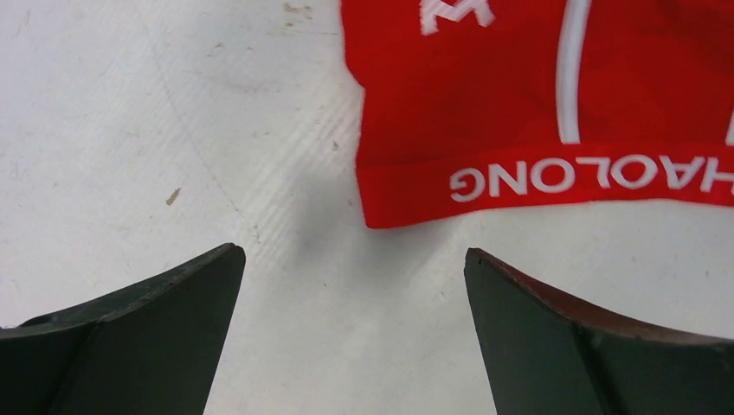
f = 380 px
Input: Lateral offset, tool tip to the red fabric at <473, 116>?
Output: 64 mm right
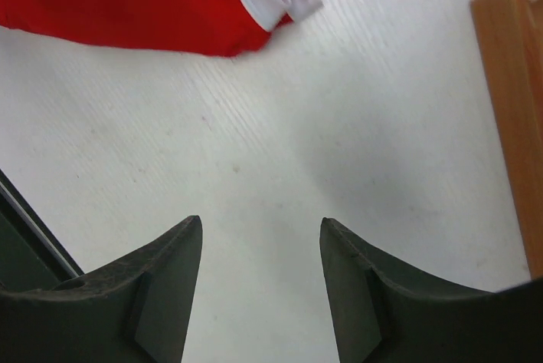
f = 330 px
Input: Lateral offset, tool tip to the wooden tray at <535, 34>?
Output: 129 mm right
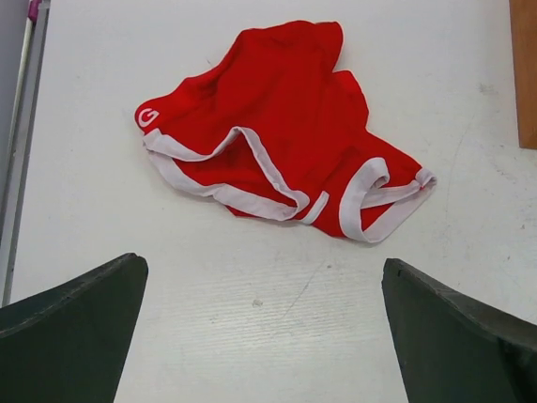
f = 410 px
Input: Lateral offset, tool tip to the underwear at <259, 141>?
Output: 12 mm left
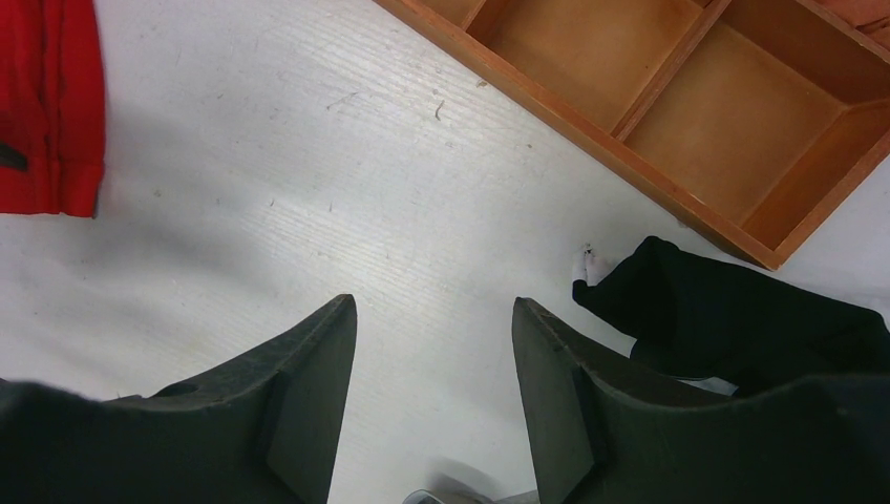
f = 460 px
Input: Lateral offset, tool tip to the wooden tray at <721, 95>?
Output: 145 mm right
